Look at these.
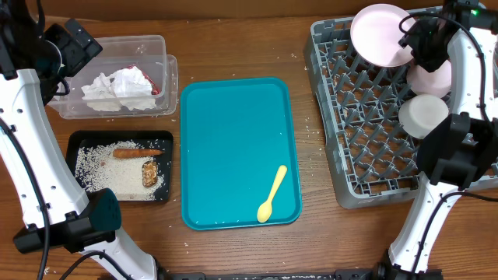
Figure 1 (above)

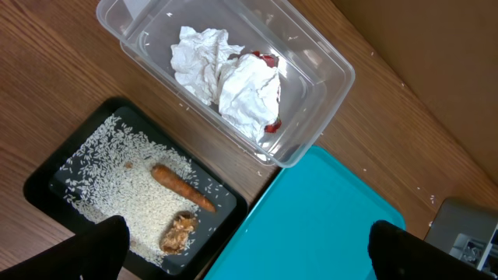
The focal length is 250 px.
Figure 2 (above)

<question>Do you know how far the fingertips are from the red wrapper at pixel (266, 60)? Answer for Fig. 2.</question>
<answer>34.5 cm</answer>
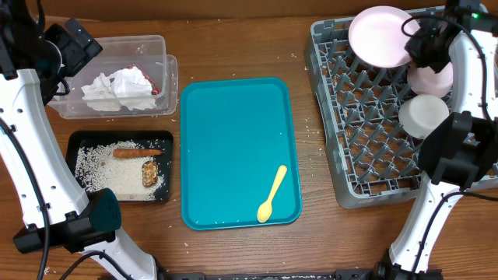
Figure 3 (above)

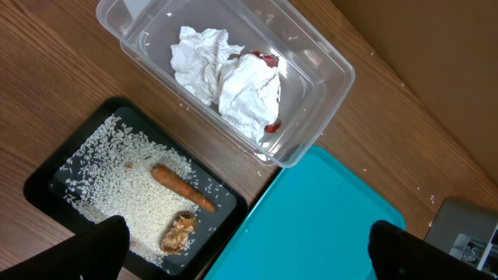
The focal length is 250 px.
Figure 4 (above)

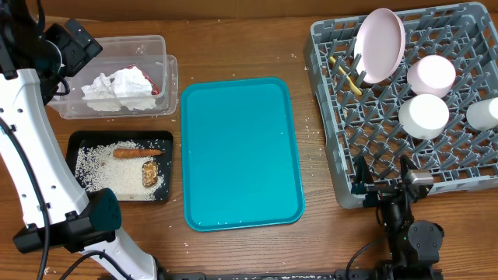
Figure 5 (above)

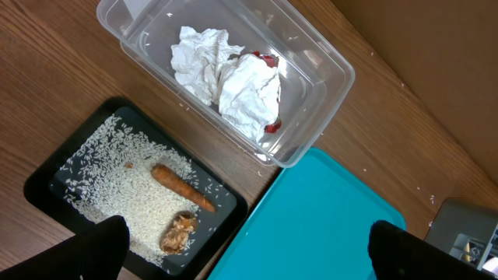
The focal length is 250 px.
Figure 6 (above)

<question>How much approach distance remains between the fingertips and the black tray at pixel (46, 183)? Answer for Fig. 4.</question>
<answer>22.8 cm</answer>
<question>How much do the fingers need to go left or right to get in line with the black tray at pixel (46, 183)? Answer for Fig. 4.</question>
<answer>left: 29.6 cm</answer>
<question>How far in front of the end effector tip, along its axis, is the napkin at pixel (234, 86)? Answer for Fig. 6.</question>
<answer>30.6 cm</answer>
